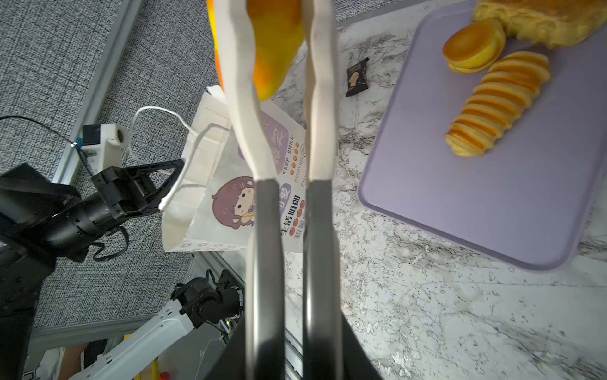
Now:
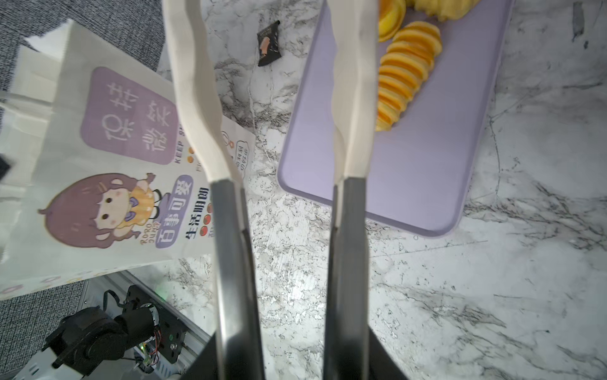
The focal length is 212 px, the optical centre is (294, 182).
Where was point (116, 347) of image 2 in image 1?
[215, 313]
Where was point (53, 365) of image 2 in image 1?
[180, 311]
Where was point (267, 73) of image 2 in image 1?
[354, 102]
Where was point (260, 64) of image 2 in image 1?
[347, 94]
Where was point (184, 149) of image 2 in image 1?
[289, 164]
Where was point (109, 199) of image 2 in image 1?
[243, 195]
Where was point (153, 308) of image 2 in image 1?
[239, 291]
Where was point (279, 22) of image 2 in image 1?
[368, 58]
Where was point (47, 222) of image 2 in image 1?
[213, 204]
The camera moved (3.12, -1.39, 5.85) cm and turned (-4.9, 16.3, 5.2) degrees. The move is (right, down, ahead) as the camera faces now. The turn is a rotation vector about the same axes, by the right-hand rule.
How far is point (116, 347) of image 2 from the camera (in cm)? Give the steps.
In image 1: (215, 313)
Lens distortion: small, but non-square pixels can throw off triangulation
Estimated depth ≈ 37.3 cm
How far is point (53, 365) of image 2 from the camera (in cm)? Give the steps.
In image 1: (180, 311)
Lens distortion: small, but non-square pixels can throw off triangulation
Estimated depth ≈ 31.7 cm
